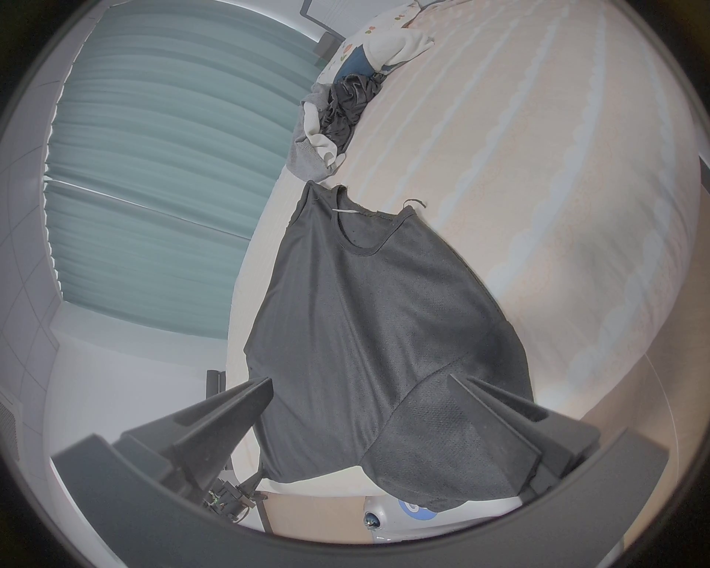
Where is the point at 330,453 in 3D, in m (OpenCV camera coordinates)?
(-0.030, 0.214, 0.192)

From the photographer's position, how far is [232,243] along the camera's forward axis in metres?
1.59

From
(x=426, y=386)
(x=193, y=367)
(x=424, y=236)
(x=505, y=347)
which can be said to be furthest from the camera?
(x=193, y=367)

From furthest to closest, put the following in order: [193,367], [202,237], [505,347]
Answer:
1. [193,367]
2. [202,237]
3. [505,347]

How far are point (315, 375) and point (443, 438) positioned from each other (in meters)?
0.19

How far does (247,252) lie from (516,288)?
1459mm

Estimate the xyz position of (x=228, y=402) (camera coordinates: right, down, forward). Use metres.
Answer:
(-0.050, 0.047, 0.060)

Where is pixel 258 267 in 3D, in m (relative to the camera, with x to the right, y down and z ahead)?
(-0.404, -0.067, 0.754)

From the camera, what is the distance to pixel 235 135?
1058 mm

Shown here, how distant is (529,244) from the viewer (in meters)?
0.10

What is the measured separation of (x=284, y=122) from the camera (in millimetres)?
1140

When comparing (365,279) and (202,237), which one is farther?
(202,237)

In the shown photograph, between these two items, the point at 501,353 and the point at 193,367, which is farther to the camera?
the point at 193,367

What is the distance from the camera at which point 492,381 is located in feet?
0.31

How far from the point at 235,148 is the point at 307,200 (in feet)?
4.45

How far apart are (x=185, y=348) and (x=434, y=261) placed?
117.17 inches

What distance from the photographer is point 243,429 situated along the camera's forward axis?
61 millimetres

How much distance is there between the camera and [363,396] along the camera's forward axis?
17.9 cm

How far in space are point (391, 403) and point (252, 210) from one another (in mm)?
1780

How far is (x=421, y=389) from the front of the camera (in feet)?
0.44

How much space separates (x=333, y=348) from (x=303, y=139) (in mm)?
413

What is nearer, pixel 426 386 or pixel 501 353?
pixel 501 353

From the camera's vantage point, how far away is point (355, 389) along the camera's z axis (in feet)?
0.62
